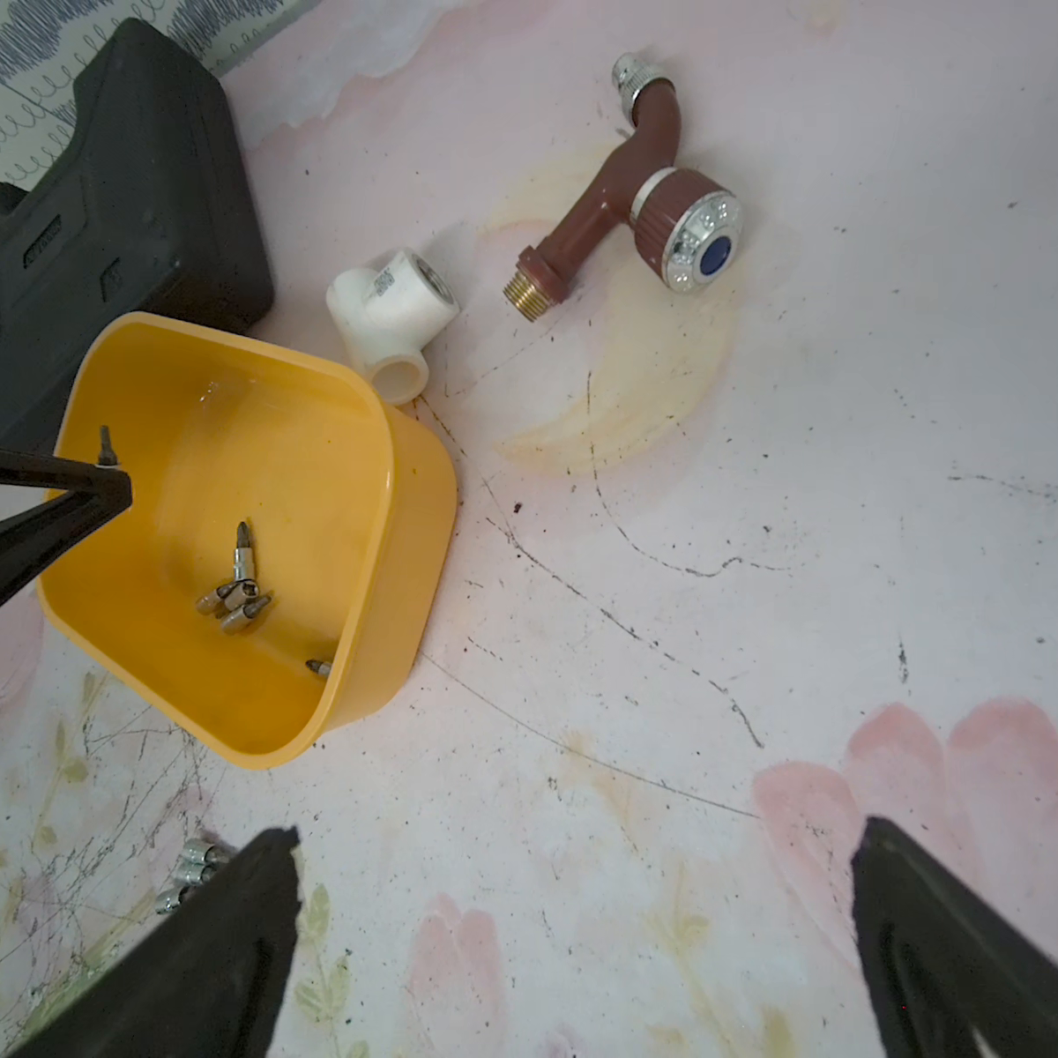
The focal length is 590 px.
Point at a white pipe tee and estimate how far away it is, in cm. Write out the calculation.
Position in the image: (395, 316)
Endpoints: (345, 348), (457, 304)
Size in pixels = √((457 - 345)² + (348 - 304)²) = 120 px
True size ≈ 5.8 cm
Depth = focal length · true size / size in pixels = 590 · 5.8 / 120 = 28.5 cm
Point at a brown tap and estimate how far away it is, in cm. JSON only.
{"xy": [645, 212], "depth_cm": 23.2}
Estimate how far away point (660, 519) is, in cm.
25.1
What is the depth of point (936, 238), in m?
0.219
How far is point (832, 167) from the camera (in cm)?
23.7
